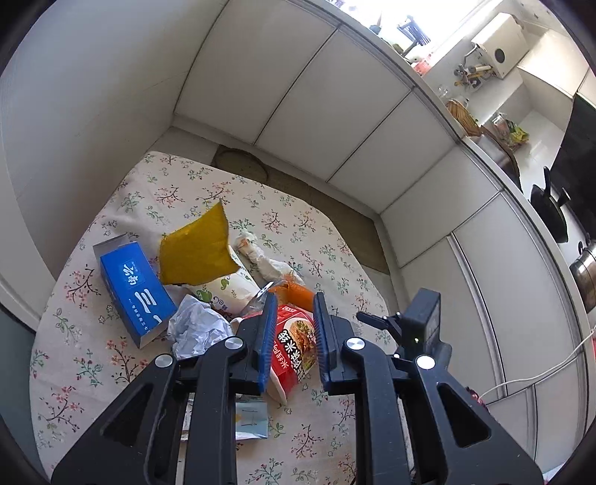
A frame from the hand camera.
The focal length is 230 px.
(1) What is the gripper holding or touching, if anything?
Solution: Nothing clearly; its jaws look open
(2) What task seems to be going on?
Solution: Clearing items off a table
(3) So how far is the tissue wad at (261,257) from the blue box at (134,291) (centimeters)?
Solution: 18.7 centimetres
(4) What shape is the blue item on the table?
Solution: It is a rectangular box.
